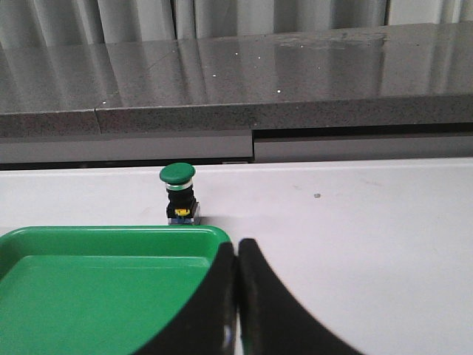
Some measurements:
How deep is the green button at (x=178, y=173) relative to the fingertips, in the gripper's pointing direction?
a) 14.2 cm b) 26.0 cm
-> b
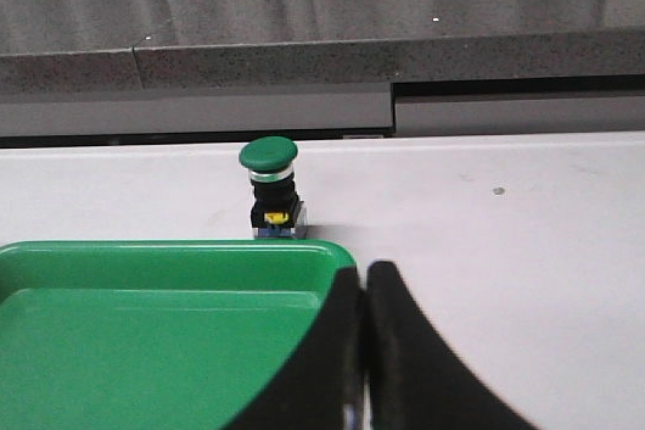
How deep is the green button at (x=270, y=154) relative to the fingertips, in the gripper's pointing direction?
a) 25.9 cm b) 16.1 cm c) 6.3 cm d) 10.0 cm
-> a
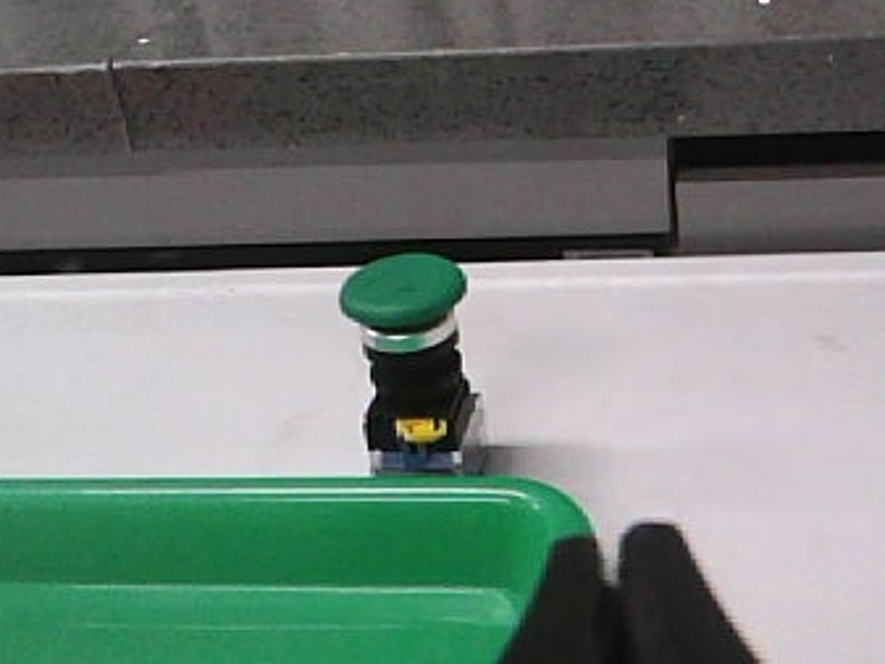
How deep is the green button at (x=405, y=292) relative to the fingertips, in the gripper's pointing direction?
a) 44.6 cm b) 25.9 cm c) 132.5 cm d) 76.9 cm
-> b
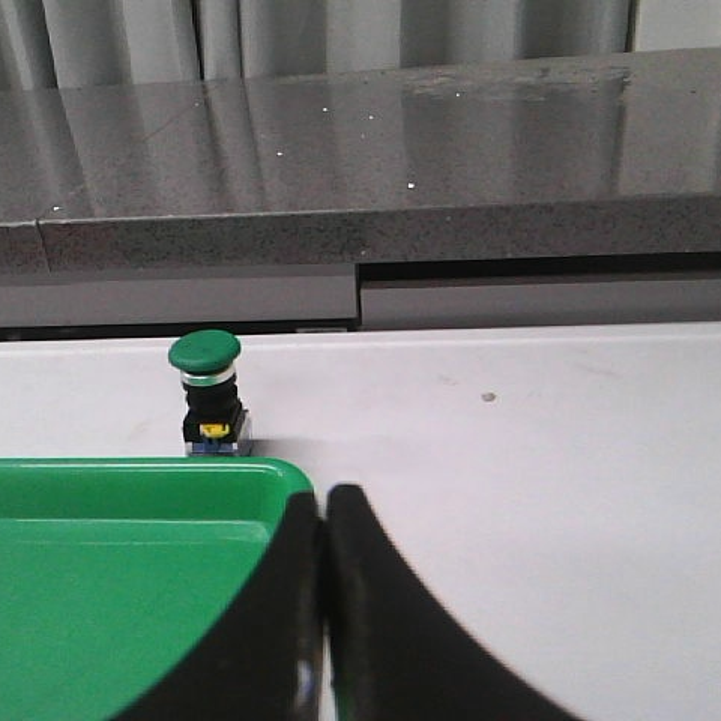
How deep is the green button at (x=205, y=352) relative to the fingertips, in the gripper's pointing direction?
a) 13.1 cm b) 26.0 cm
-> b
